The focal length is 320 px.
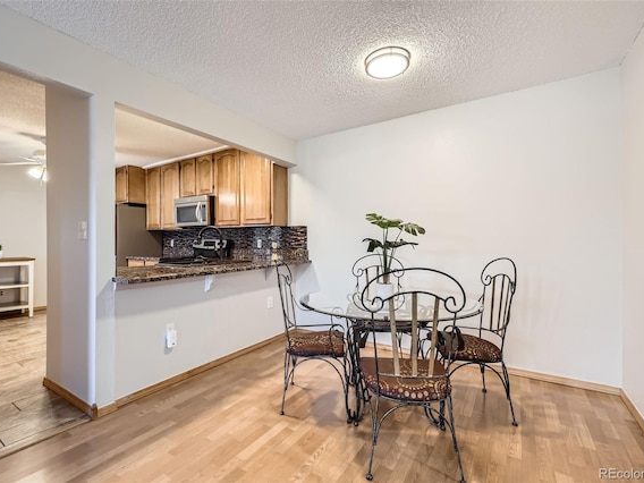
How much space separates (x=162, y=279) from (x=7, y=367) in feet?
6.06

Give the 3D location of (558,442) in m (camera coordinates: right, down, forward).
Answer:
(1.29, 1.10, 1.79)

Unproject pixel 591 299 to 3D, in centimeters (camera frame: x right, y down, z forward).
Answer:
(197, 43, 241)

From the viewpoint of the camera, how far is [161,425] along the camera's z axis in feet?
6.12

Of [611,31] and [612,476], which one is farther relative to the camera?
[611,31]

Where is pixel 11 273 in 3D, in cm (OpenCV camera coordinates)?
(-455, 47, 448)

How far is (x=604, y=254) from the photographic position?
2.37 meters

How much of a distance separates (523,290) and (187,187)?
13.3 feet

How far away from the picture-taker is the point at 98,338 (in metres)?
1.94

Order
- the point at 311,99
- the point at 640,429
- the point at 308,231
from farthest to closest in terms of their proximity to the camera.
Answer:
the point at 308,231 → the point at 311,99 → the point at 640,429

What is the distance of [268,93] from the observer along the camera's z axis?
8.58 feet

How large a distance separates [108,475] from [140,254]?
13.0 feet

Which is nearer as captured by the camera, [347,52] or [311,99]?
[347,52]

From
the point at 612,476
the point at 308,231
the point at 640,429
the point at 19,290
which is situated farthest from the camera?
the point at 19,290

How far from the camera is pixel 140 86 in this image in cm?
218

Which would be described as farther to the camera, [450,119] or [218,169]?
[218,169]

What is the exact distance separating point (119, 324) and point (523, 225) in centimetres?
310

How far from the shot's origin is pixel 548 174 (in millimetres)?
2548

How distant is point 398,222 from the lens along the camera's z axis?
2345 millimetres

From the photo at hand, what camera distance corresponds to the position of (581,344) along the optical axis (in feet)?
8.04

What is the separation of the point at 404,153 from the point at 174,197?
3229 millimetres

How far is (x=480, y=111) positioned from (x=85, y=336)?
346 cm

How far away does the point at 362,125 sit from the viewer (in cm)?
338
